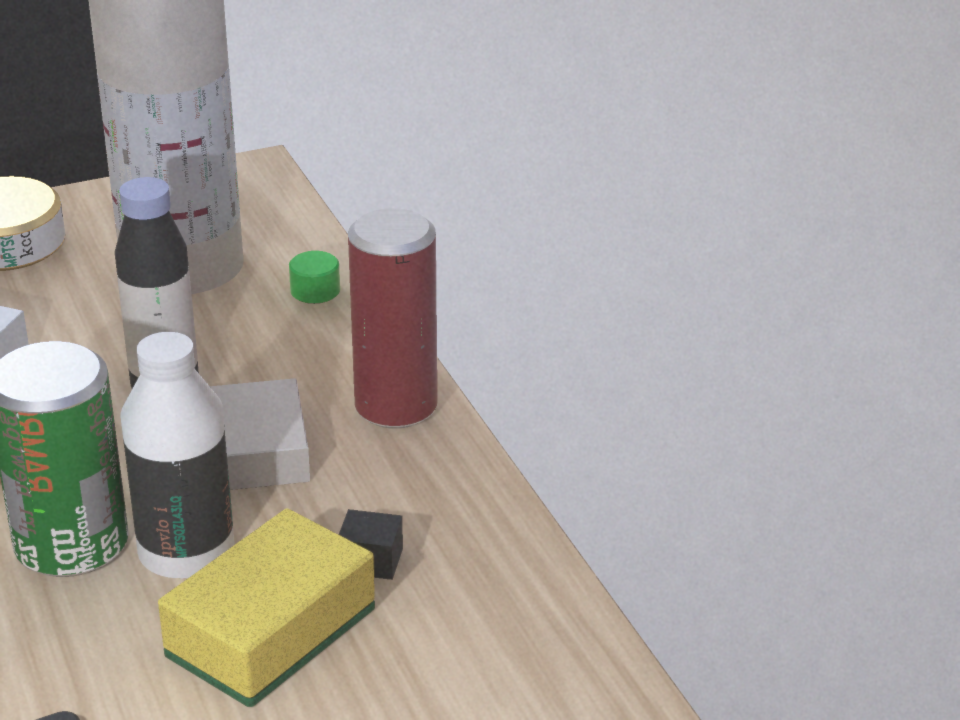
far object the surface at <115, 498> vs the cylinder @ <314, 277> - The cylinder @ <314, 277>
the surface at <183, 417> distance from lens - 100.9cm
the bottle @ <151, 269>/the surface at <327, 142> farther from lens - The surface at <327, 142>
